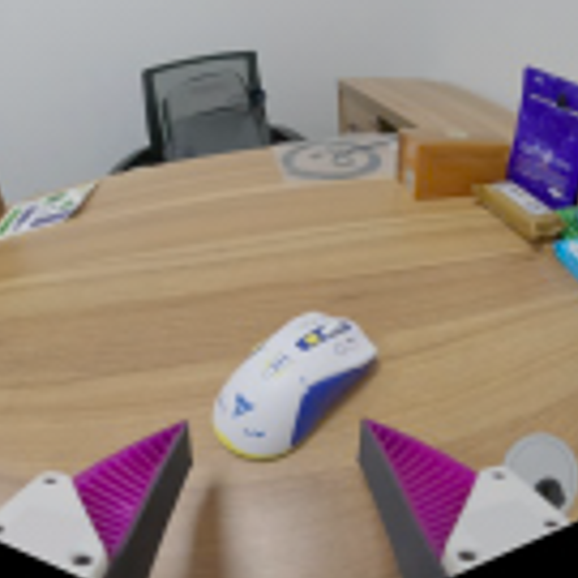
- The spot at (289, 455) is how far from the camera?
Options: 13.3in | 8.5in
- 8.5in
- How far is the spot at (331, 32) from me, looking through this camera?
Options: 54.0in | 89.2in
- 54.0in
- What is the Euclidean distance between the spot at (289, 455) and the spot at (109, 96)?
Options: 15.2in | 32.4in | 69.1in
- 69.1in
- What is the distance between the camera and the spot at (374, 314)?
Options: 7.6in | 12.0in
- 12.0in
- Taking 30in as the threshold, is the spot at (10, 19) beyond it from the camera?
Options: Yes | No
- Yes
- Could you estimate how far the spot at (96, 237) is from the camera?
Options: 17.5in | 9.4in
- 17.5in
- How far back from the lens is the spot at (109, 96)?
Options: 55.6in | 109.3in | 214.8in
- 55.6in
